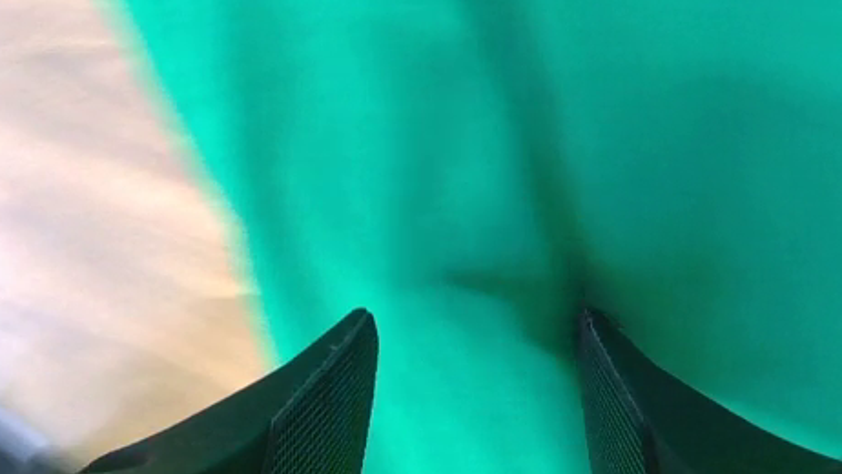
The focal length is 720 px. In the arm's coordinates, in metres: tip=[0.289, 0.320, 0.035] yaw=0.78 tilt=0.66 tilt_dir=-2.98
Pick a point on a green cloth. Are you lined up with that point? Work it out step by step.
Green cloth: at (713, 66)
Where the gripper would land if it went straight down: (513, 288)
Error right in the picture: about 0.039 m
Error up in the picture: about 0.056 m
Picture right, in the arm's axes = (cos(yaw), sin(yaw)) = (cos(0.78), sin(0.78)) = (0.711, 0.703)
Picture up, in the arm's axes = (-sin(yaw), cos(yaw)) = (-0.703, 0.711)
Move = error right * picture right + error up * picture up = 0.039 * (0.711, 0.703) + 0.056 * (-0.703, 0.711) = (-0.012, 0.067) m
Target = tip + move = (0.289, 0.320) + (-0.012, 0.067) = (0.277, 0.387) m
Distance to move = sqrt((-0.012)^2 + 0.067^2) = 0.068 m
Lined up (within 0.02 m)? 0.068 >= 0.02, so no
